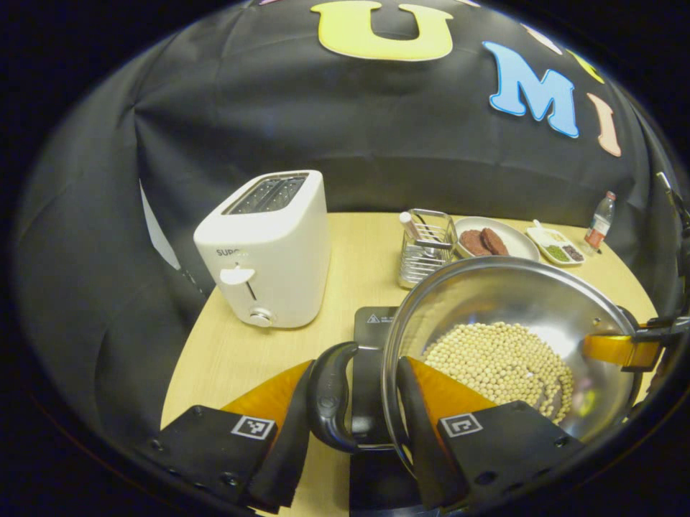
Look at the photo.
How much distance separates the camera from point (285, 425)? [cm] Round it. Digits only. 7
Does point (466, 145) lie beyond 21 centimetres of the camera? yep
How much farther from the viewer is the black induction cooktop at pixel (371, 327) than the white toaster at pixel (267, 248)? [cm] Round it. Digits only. 4
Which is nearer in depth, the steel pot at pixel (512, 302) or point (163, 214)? steel pot at pixel (512, 302)
